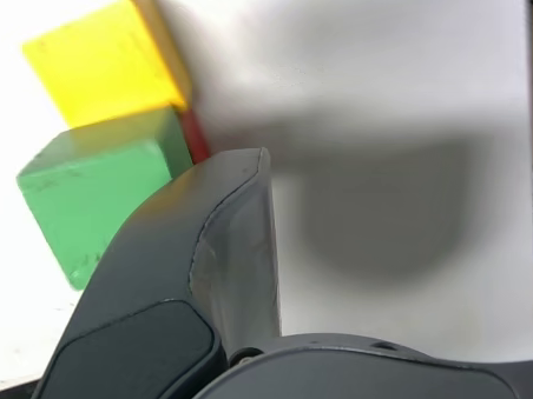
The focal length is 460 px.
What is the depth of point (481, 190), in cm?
22.6
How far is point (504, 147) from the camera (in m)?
0.22
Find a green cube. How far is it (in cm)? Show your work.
Location: (100, 168)
Edges: (45, 238), (158, 109)
Apparent size = √((158 − 45)² + (238 − 109)²) = 171 px
True size ≈ 5.4 cm
Distance from the camera = focal length × true size ÷ apparent size = 460 × 5.4 ÷ 171 = 14.5 cm
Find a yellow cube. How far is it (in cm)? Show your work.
Location: (109, 65)
Edges: (85, 16), (128, 113)
Apparent size = √((128 − 85)² + (113 − 16)²) = 106 px
True size ≈ 3.2 cm
Distance from the camera = focal length × true size ÷ apparent size = 460 × 3.2 ÷ 106 = 13.9 cm
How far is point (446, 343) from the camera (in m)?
0.27
